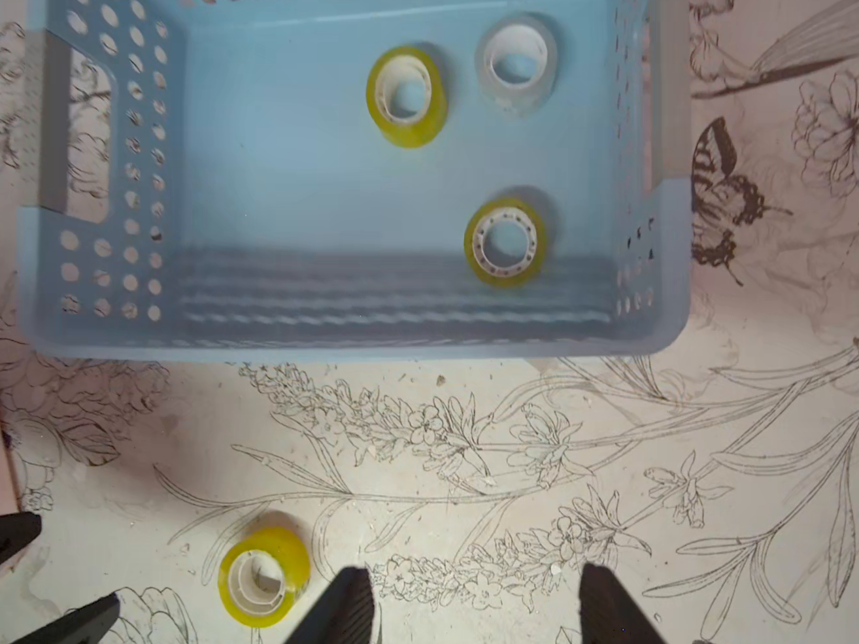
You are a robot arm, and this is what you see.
Euclidean distance, fingertips → the light blue perforated plastic basket at (282, 235)?
About 0.248 metres.
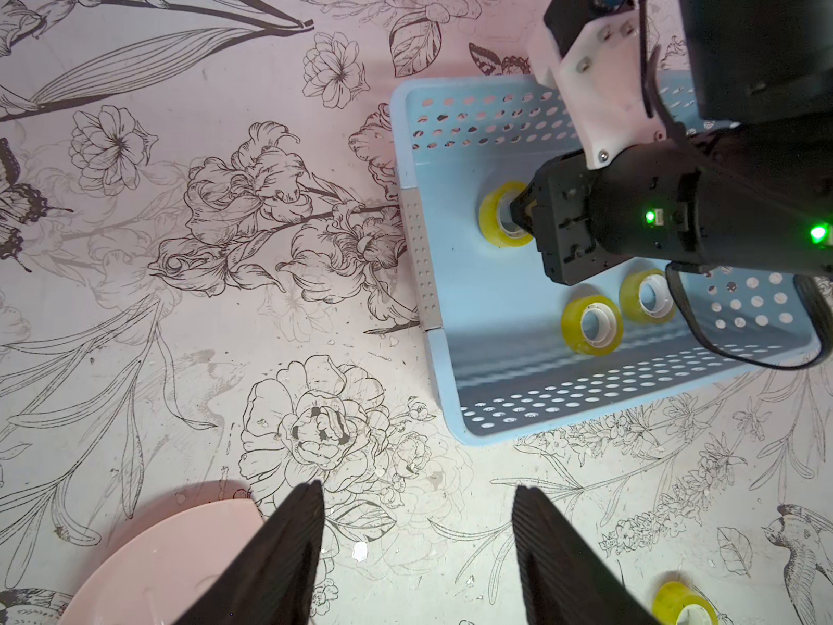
Euclidean distance, fingertips → the small glossy yellow tape roll at (678, 606)?
About 0.328 metres.
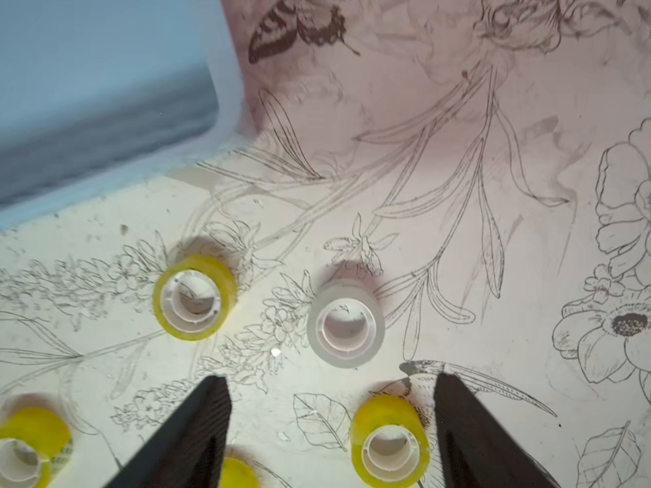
Euclidean distance, fingertips → the yellow tape roll at (22, 453)?
About 0.265 metres.
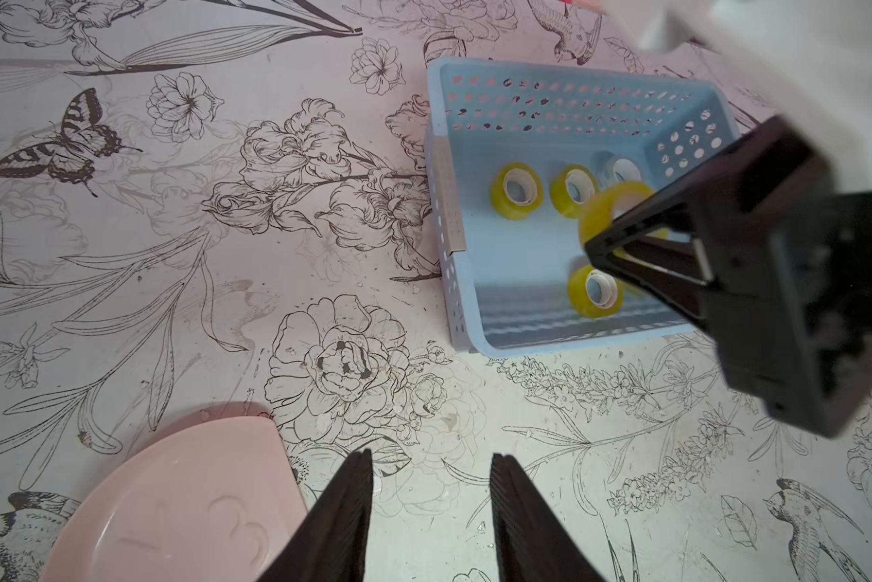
Euclidean distance, fingertips → the yellow tape roll at (512, 203)?
About 0.251 metres.
